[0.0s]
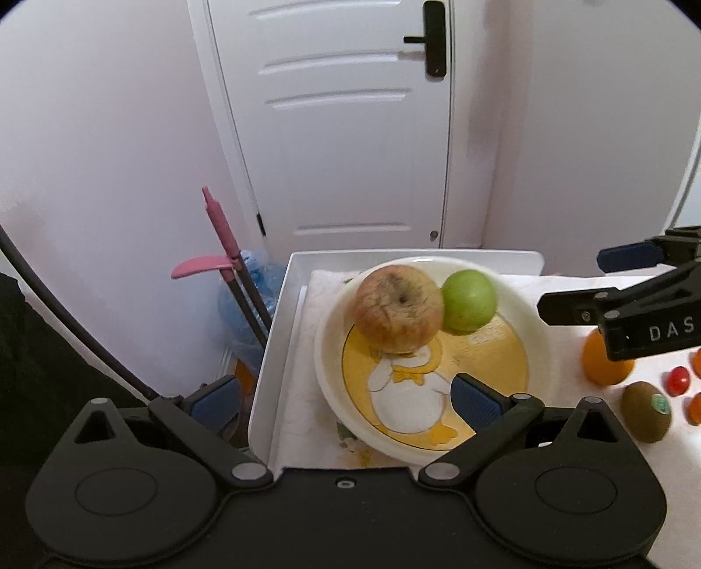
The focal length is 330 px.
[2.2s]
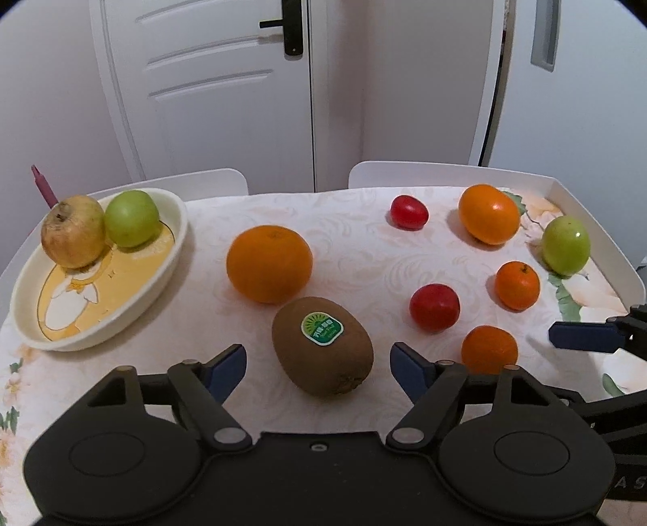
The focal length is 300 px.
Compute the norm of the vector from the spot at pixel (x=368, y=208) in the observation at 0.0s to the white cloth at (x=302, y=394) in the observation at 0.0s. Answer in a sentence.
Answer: The 3D distance between the spot at pixel (x=368, y=208) in the observation at 0.0s and the white cloth at (x=302, y=394) in the observation at 0.0s comes to 110 cm.
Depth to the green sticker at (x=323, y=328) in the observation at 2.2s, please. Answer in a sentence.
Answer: The range from the camera to the green sticker at (x=323, y=328) in the observation at 2.2s is 15 cm.
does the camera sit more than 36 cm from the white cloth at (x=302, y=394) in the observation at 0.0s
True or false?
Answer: false
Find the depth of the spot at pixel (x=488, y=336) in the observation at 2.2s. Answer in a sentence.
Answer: The photo places the spot at pixel (x=488, y=336) in the observation at 2.2s at a depth of 15 cm.
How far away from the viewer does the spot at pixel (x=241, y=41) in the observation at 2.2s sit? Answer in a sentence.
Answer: Judging by eye, the spot at pixel (x=241, y=41) in the observation at 2.2s is 76 cm from the camera.
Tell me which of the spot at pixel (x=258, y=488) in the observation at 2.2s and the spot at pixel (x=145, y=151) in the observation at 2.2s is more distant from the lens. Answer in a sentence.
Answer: Between the spot at pixel (x=258, y=488) in the observation at 2.2s and the spot at pixel (x=145, y=151) in the observation at 2.2s, the object deeper in the scene is the spot at pixel (x=145, y=151) in the observation at 2.2s.
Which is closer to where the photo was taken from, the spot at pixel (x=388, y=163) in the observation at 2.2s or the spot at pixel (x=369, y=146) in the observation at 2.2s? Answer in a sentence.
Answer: Between the spot at pixel (x=369, y=146) in the observation at 2.2s and the spot at pixel (x=388, y=163) in the observation at 2.2s, the nearer to the camera turns out to be the spot at pixel (x=388, y=163) in the observation at 2.2s.
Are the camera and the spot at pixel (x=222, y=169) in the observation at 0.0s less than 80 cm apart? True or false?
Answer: false
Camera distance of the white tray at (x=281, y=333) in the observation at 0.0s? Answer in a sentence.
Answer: The white tray at (x=281, y=333) in the observation at 0.0s appears at a camera distance of 27 cm.
